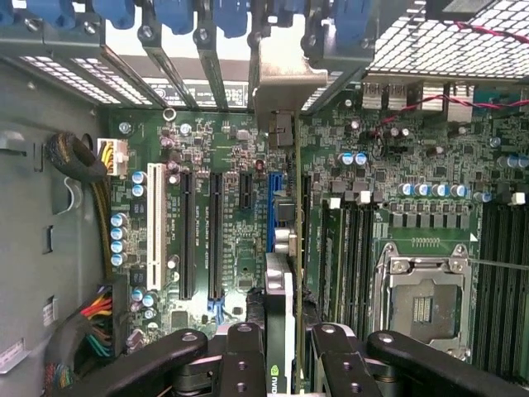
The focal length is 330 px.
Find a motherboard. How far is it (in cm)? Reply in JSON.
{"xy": [395, 190], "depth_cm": 24.0}
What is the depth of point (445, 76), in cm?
20.1
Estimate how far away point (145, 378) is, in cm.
8.1
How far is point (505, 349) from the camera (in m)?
0.252
